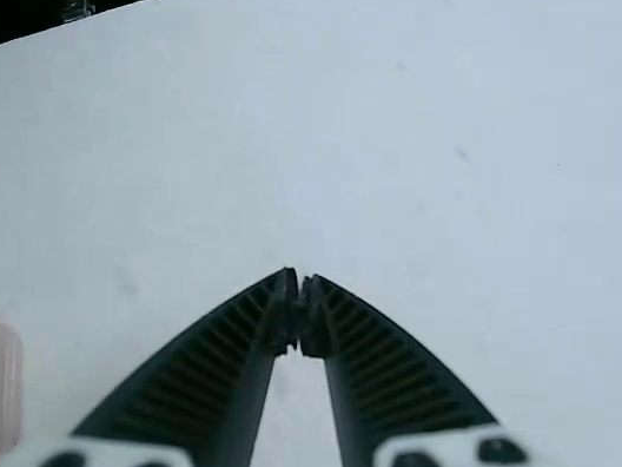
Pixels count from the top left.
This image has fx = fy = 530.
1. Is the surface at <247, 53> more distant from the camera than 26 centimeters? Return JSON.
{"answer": true}
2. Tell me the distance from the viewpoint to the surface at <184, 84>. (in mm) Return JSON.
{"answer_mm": 374}
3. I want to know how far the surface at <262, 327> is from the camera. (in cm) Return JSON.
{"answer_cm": 11.4}
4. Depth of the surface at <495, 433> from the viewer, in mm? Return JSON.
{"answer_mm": 81}
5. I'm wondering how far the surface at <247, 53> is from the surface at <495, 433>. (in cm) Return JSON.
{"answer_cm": 35.1}
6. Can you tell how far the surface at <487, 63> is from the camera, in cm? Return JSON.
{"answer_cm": 35.8}
